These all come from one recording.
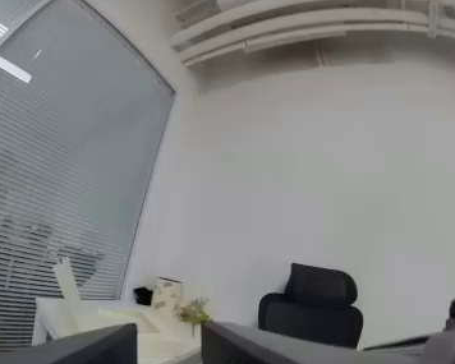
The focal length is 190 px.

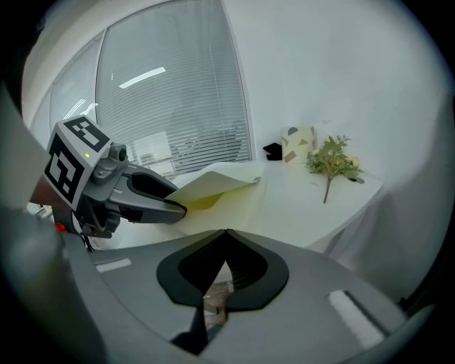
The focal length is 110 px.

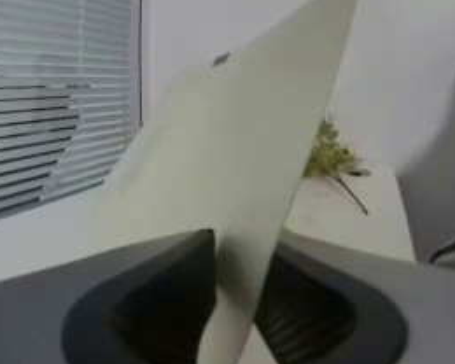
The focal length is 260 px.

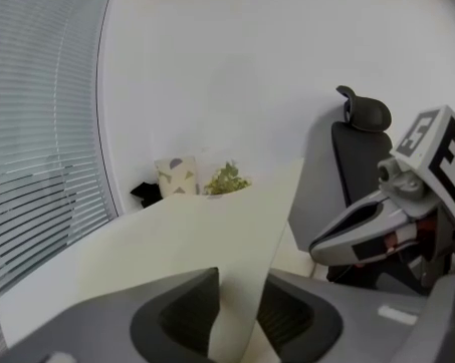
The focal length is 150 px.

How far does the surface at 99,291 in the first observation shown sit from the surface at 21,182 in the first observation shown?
Around 68.1 centimetres.
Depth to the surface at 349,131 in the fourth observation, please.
Roughly 39.3 centimetres.
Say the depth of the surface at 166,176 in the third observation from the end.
Approximately 68.1 centimetres.
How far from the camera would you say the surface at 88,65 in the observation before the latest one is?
About 49.5 centimetres.
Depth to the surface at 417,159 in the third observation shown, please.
That's 62.9 centimetres.
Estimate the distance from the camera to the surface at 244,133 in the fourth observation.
64.5 centimetres from the camera.
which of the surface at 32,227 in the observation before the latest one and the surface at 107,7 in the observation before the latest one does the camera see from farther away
Probably the surface at 107,7 in the observation before the latest one.
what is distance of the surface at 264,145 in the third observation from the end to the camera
Approximately 65.4 centimetres.
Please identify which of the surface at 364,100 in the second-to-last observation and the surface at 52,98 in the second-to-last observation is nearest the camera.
The surface at 52,98 in the second-to-last observation, I think.
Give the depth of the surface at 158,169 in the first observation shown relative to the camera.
124.2 centimetres or so.
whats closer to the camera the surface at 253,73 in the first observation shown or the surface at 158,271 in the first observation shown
That would be the surface at 158,271 in the first observation shown.
